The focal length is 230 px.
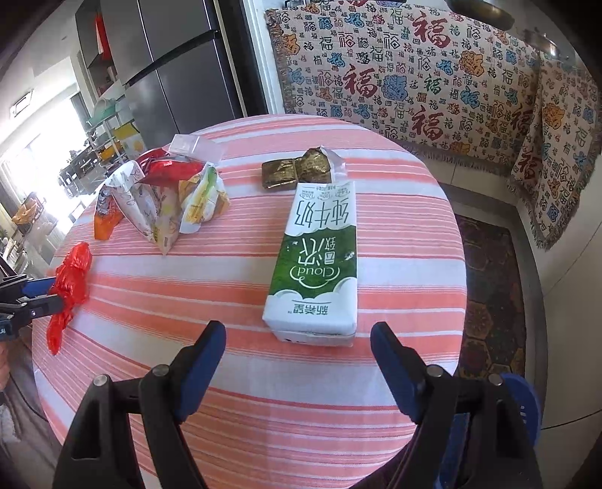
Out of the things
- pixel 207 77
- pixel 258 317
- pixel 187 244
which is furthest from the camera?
pixel 207 77

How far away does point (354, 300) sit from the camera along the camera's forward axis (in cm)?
11.1

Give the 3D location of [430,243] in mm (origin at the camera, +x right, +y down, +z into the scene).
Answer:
(114, -14, 173)

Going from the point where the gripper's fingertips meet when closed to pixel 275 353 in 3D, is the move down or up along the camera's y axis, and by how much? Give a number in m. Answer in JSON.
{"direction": "down", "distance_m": 0.022}

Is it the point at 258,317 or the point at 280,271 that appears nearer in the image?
the point at 280,271

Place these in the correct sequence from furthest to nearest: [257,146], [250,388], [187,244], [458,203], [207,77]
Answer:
[458,203]
[207,77]
[257,146]
[187,244]
[250,388]

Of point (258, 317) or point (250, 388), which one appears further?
point (258, 317)

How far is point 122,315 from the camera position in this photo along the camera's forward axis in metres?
0.168

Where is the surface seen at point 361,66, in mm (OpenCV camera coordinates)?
(212, -636, 538)

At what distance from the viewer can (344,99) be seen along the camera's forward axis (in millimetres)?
665

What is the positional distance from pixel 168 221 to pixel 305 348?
0.162m

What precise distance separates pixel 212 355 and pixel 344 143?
319mm

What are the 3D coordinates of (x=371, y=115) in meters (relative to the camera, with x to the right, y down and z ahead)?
(0.267, -0.515, 0.676)

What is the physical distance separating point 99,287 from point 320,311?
25.6 centimetres

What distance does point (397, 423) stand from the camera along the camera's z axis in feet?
0.323

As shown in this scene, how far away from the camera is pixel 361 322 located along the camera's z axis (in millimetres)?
143

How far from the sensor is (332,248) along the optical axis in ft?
0.435

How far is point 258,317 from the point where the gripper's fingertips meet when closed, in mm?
38

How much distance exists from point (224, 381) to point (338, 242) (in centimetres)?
11.4

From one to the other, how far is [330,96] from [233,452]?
0.924 m

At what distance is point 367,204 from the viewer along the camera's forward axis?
0.696 feet

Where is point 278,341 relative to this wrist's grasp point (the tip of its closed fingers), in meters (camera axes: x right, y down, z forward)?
(-0.013, 0.016, 0.013)

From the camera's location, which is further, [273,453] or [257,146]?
[257,146]

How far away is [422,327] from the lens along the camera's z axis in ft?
0.436

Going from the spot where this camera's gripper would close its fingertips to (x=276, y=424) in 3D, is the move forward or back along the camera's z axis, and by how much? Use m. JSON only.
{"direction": "back", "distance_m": 0.020}

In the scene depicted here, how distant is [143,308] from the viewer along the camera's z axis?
6.71 inches

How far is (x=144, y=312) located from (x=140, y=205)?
0.110 metres
